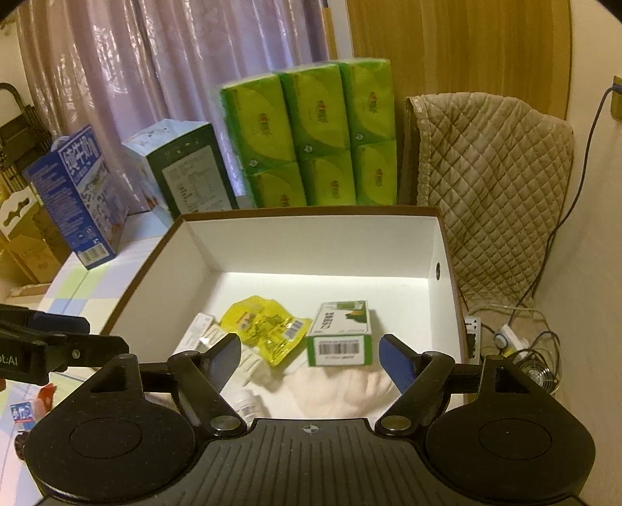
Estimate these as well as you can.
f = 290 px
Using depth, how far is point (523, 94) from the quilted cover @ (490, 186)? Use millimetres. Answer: 231 mm
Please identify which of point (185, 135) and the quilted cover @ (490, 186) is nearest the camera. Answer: point (185, 135)
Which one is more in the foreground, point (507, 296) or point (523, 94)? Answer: point (523, 94)
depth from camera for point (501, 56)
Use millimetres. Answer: 355 mm
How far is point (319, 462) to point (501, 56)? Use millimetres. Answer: 659 mm
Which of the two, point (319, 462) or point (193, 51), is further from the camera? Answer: point (193, 51)
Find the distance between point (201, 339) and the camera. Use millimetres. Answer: 315 mm
